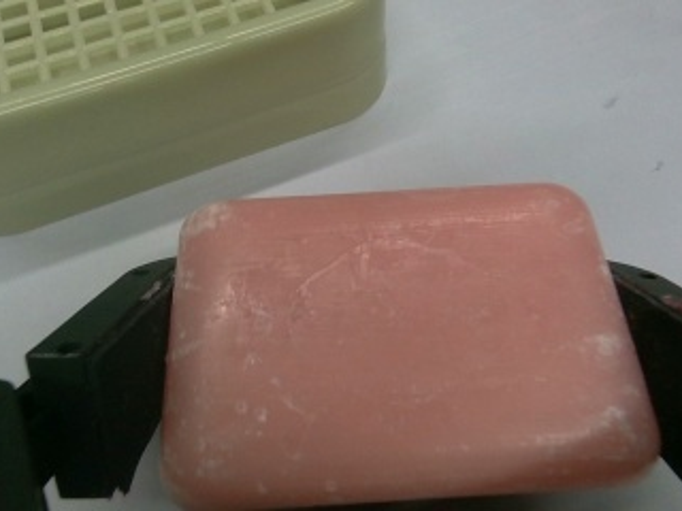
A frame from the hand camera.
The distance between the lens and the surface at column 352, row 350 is 2.7 inches.
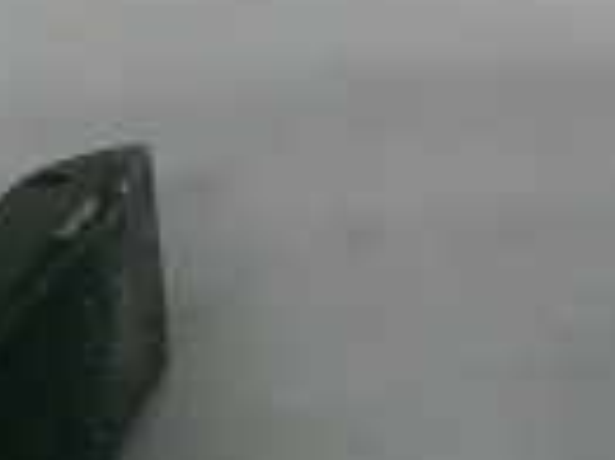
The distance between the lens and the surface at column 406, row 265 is 4.2 inches.
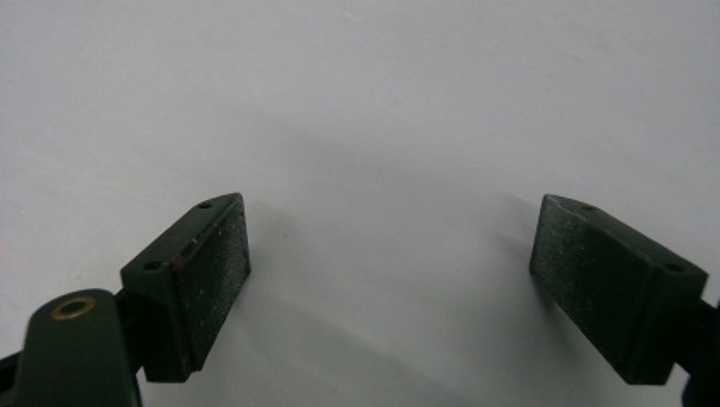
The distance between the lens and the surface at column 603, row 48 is 5.6 inches.
